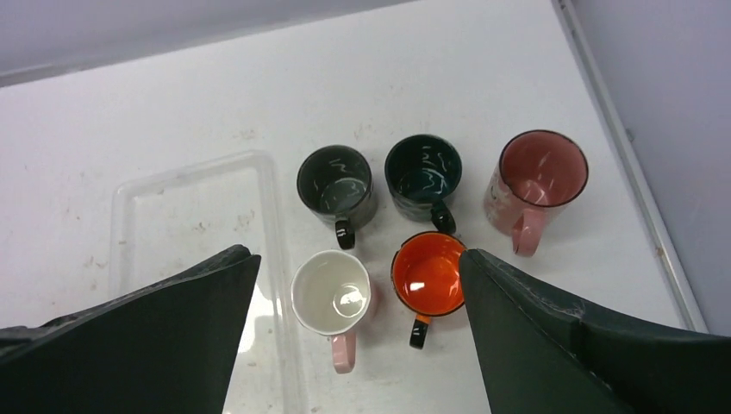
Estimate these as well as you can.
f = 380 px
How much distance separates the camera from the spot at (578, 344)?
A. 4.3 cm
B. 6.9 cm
B

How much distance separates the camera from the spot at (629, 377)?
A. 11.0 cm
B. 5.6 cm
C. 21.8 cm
B

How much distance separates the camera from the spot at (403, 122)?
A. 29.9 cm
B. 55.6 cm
B

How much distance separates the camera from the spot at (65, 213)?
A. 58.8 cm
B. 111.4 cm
A

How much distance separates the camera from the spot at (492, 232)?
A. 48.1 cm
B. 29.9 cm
A

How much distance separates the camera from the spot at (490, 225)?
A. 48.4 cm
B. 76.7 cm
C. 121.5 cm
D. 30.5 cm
A

